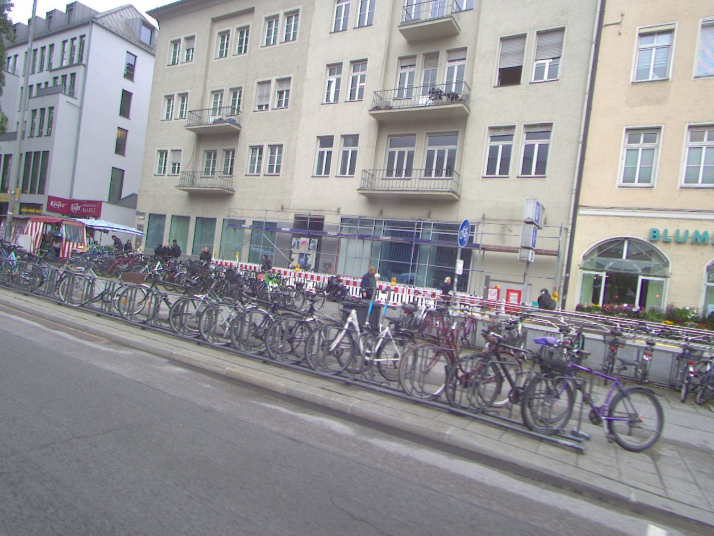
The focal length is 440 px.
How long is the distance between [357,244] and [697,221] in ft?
44.7

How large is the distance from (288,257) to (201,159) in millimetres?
10660

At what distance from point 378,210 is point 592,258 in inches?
396

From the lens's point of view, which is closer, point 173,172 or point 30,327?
point 30,327

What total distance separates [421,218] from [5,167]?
41710mm

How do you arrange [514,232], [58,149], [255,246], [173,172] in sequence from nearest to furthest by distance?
[514,232] < [255,246] < [173,172] < [58,149]

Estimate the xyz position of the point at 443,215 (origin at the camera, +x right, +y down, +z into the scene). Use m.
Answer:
(4.11, -2.39, 20.89)

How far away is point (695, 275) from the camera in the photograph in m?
15.9

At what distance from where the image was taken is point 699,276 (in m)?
15.8

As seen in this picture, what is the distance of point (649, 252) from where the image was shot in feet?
58.1

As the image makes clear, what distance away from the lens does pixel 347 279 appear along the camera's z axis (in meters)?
21.5

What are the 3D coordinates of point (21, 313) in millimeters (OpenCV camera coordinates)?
(-6350, 835, 8292)

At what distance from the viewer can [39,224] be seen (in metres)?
21.7

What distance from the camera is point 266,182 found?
2678cm

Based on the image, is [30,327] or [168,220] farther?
[168,220]

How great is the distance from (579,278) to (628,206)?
10.3ft

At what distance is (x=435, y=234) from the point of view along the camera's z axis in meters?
21.1

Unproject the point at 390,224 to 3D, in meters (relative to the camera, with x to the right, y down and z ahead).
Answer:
(1.71, -2.12, 22.66)

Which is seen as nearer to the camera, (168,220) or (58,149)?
(168,220)

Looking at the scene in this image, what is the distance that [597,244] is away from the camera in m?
17.7

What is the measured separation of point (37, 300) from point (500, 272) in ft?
54.1

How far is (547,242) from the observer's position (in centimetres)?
1850

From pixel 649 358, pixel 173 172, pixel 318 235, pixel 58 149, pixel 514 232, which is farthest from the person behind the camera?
pixel 58 149
